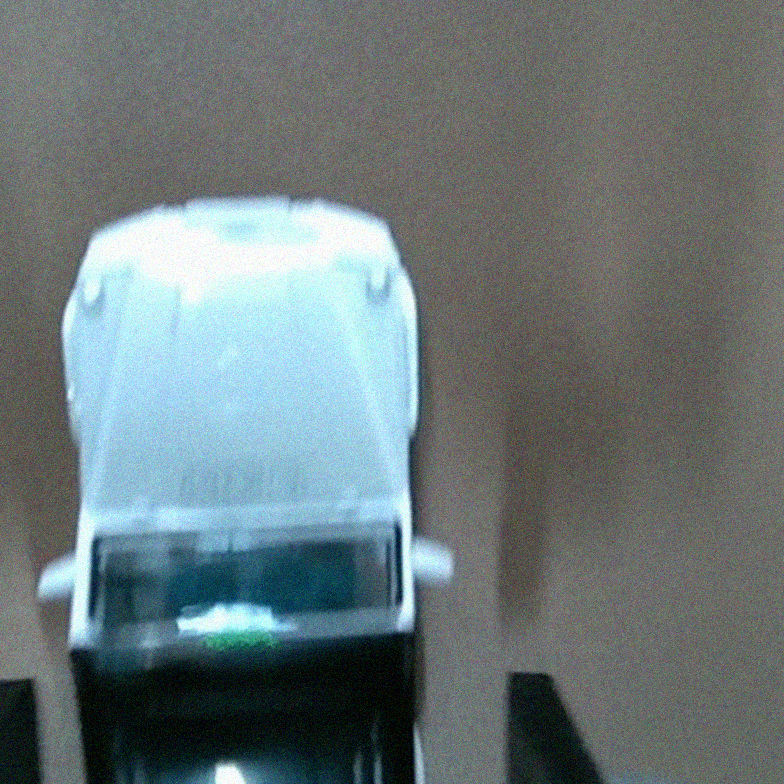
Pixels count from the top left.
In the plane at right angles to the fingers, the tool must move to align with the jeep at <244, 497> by 0 cm left and 5 cm up.
